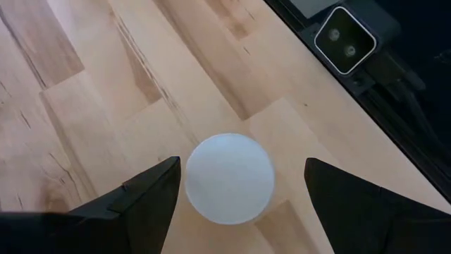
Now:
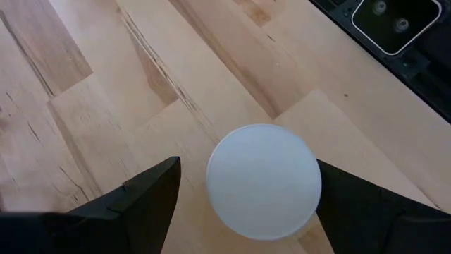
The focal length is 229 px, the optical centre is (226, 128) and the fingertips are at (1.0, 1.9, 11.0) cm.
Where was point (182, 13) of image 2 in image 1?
[171, 23]
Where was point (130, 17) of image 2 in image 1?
[123, 21]
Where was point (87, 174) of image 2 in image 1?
[75, 160]
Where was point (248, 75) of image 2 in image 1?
[224, 82]
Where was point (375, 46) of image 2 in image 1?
[332, 65]
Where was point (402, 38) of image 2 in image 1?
[350, 61]
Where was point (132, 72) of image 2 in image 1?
[121, 71]
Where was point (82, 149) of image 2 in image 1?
[70, 137]
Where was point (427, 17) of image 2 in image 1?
[367, 48]
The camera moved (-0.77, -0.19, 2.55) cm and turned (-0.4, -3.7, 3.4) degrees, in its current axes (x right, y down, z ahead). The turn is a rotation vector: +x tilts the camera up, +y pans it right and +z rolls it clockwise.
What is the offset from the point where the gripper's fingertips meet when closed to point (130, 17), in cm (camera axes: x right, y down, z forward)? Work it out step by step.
Same point in image 1: (123, 21)
Lens distortion: small
Without the rotation = (123, 21) rotated by (0.4, 3.7, -3.4) degrees = (134, 28)
Disparity in y = 28 − 17 = 11 px
Pixels from centre = 28 − 128 = -100 px
Depth = (focal length × move down − pixels from centre × move ahead) / disparity = (229 × (-0.19) − (-100) × 2.55) / 11 = (-43.51 − (-255)) / 11 = 211.49 / 11 = 19.2 cm
Right of the camera ≈ -8.2 cm
Down from the camera ≈ -9.5 cm
From the fingertips = (right, down, depth) − fingertips = (-8.2, -9.5, 19.2) − (1.0, 1.9, 11.0) = (-9.2, -11.4, 8.2) cm
Between the fingers? no
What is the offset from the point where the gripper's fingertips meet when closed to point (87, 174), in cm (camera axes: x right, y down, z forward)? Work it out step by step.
Same point in image 1: (75, 160)
Lens distortion: small, but the shift is too small to rely on once the turn is undone
Estimated depth ≈ 15.9 cm
Right of the camera = (x − centre x) × depth / focal length = (87 − 226) × 15.9 / 229 = -9.7 cm
Down from the camera = (y − centre y) × depth / focal length = (174 − 128) × 15.9 / 229 = 3.2 cm
From the fingertips = (right, down, depth) − fingertips = (-9.7, 3.2, 15.9) − (1.0, 1.9, 11.0) = (-10.7, 1.3, 4.9) cm
Between the fingers? no
